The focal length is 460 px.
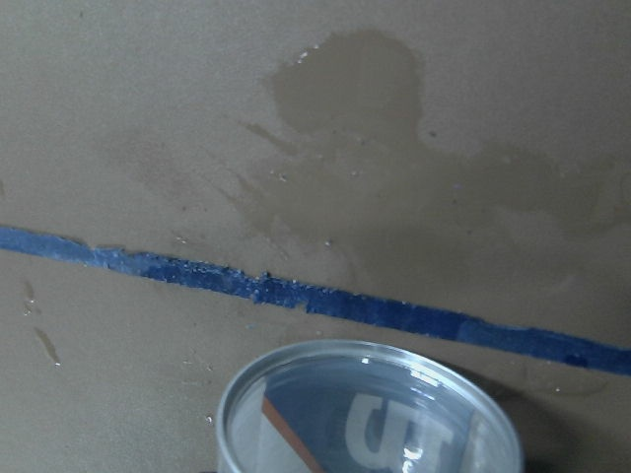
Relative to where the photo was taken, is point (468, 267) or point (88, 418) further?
point (88, 418)

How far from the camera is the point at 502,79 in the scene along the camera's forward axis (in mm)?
124

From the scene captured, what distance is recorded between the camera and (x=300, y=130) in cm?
14.1

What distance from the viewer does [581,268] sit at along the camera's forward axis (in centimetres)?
13.1

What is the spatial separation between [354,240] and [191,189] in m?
0.058

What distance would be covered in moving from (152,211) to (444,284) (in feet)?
0.334

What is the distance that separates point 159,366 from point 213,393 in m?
0.024

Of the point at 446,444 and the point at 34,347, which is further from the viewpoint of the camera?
the point at 34,347

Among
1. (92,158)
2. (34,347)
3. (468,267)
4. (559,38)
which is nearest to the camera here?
(559,38)

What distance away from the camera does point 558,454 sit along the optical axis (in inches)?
5.76

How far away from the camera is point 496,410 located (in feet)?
0.465

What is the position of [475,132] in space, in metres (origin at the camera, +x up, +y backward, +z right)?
(0.030, -0.129, 0.045)

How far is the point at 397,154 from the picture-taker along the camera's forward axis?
136 millimetres

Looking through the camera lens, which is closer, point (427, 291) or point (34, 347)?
point (427, 291)

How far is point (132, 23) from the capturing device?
0.479ft

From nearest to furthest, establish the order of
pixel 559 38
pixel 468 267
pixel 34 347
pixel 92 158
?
pixel 559 38 < pixel 468 267 < pixel 92 158 < pixel 34 347

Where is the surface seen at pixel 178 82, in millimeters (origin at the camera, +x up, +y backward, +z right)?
(50, -147, -44)

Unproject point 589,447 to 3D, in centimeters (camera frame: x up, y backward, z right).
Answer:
(-6.6, -14.3, 8.6)

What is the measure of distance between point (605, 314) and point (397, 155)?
0.076 m

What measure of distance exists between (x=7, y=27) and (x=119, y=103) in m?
0.050

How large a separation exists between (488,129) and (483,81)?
0.043ft

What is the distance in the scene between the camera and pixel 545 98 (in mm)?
122

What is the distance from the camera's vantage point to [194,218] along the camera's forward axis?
0.518 ft
